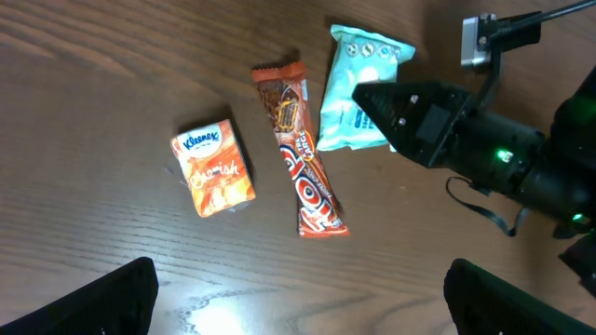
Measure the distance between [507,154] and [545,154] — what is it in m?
0.02

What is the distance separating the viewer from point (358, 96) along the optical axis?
0.29m

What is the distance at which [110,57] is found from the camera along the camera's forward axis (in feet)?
0.85

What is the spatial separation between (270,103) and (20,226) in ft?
0.77

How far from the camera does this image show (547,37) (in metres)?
0.39

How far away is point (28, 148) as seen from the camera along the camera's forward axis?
0.25 meters

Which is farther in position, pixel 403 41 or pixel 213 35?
pixel 403 41

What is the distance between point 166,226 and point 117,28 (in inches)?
7.09

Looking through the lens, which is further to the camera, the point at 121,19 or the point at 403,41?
the point at 403,41

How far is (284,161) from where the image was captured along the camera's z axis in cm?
30.7

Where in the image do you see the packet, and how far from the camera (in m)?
[348, 110], 0.297 m

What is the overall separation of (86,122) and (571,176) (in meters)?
0.38

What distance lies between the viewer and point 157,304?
28.4 centimetres

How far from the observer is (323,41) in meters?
0.31

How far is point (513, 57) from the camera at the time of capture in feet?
1.24

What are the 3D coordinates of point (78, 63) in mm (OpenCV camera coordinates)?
(-188, -89, 253)

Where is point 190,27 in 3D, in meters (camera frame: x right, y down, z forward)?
(-0.101, -0.129, 0.275)

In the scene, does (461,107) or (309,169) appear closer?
(461,107)
